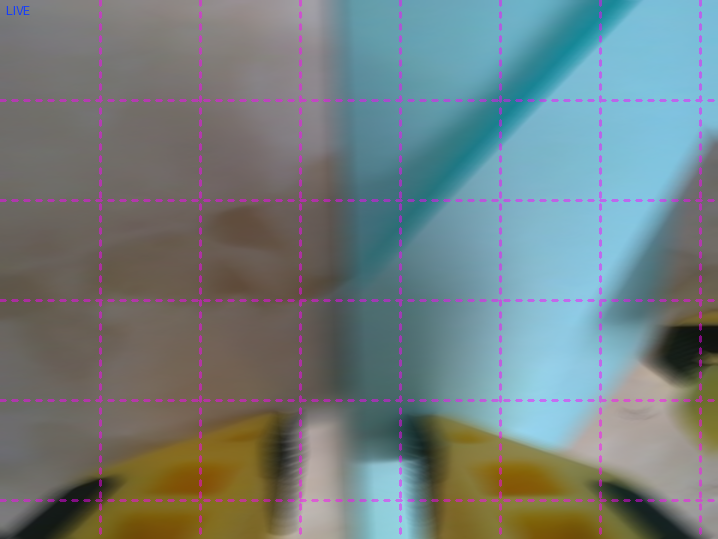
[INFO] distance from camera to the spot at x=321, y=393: 9.4 cm
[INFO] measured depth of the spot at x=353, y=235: 8.4 cm
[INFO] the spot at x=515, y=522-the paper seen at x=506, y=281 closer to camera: The spot at x=515, y=522
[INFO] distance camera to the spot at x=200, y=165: 7.1 cm
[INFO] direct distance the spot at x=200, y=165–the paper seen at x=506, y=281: 7.0 cm
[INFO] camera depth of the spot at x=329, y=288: 8.6 cm
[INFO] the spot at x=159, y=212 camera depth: 7.0 cm
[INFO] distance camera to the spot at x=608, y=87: 9.6 cm
